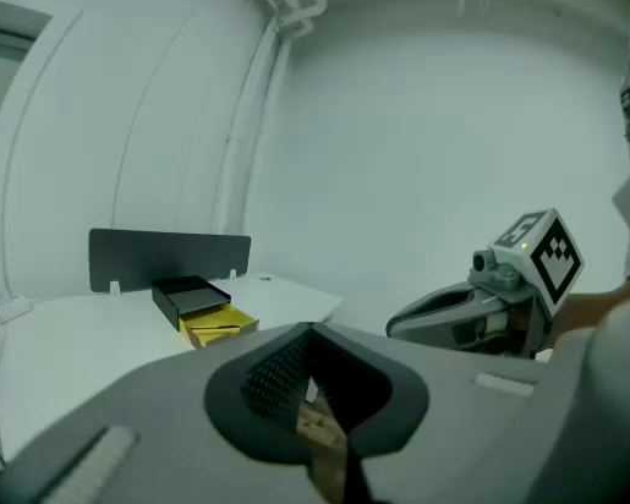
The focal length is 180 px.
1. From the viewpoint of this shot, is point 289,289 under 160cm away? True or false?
True.
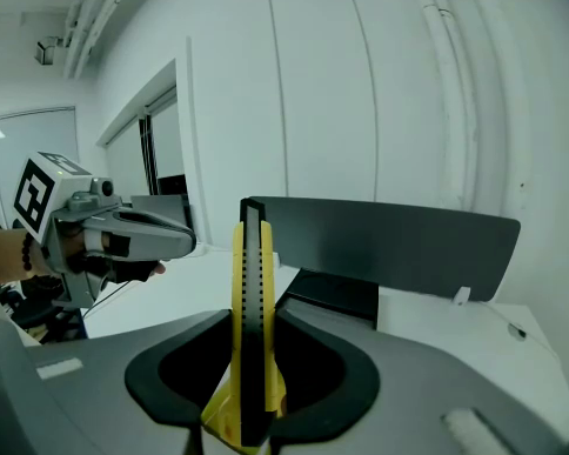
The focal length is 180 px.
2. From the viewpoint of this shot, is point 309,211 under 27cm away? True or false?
False.
